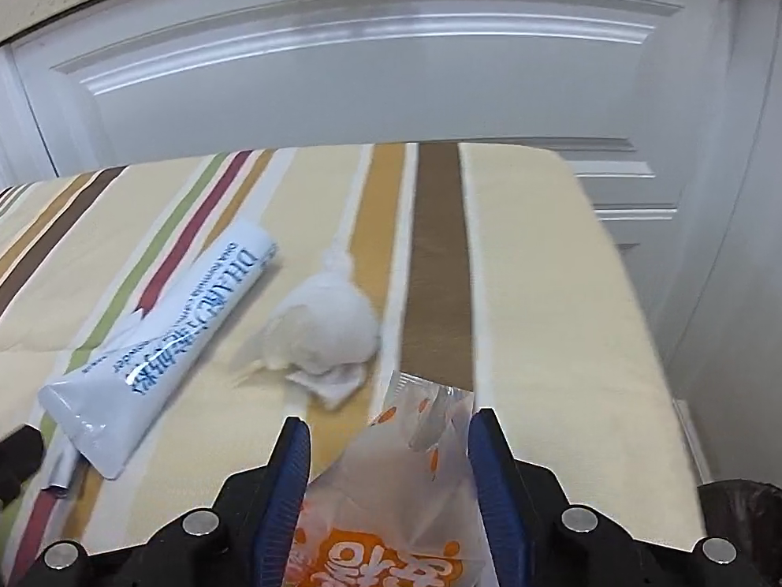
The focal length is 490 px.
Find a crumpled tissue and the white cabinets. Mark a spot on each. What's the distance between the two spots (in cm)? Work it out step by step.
Crumpled tissue: pixel (323, 329), depth ≈ 16.1 cm
White cabinets: pixel (382, 80), depth ≈ 43.1 cm
Gap across the image ≈ 22.7 cm
Depth gap = 43.1 − 16.1 = 27.0 cm
Distance = √(gap across the image² + depth gap²) = √(22.7² + 27.0²) = 35.3 cm
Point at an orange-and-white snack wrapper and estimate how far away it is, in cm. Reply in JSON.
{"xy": [382, 562], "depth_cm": 11.2}
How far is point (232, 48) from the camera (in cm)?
40.0
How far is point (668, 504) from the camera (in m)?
0.13
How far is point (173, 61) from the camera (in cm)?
40.3
